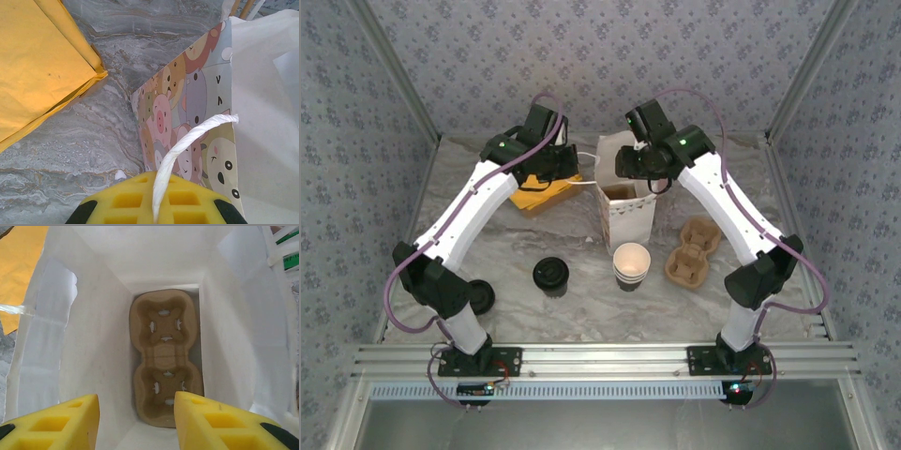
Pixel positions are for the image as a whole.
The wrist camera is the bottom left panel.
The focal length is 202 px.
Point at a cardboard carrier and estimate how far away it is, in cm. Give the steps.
Location: (165, 362)
Edge pixels: (160, 290), (171, 427)
Apparent size = √((171 - 160)² + (427 - 290)²) = 137 px
Real size ≈ 21.5 cm
Depth = focal length · real size / apparent size = 202 · 21.5 / 137 = 31.7 cm
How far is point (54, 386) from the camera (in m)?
0.15
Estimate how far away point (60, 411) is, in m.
0.07
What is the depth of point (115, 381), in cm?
26.5
